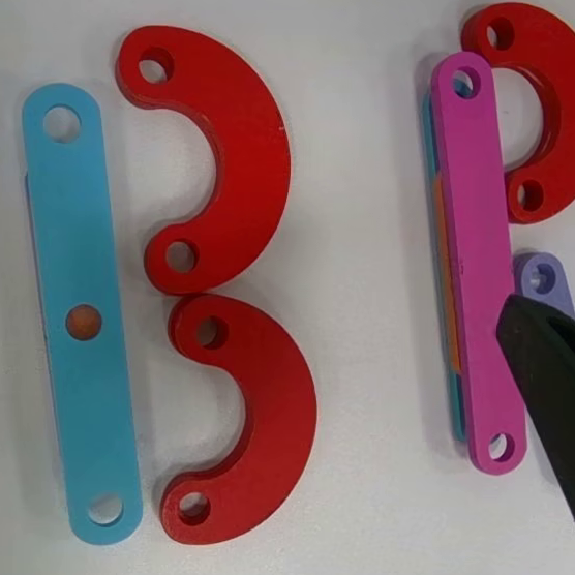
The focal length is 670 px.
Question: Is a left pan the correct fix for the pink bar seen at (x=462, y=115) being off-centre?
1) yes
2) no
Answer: 2

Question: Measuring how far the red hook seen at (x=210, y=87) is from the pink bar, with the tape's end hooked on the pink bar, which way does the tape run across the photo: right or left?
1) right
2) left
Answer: 2

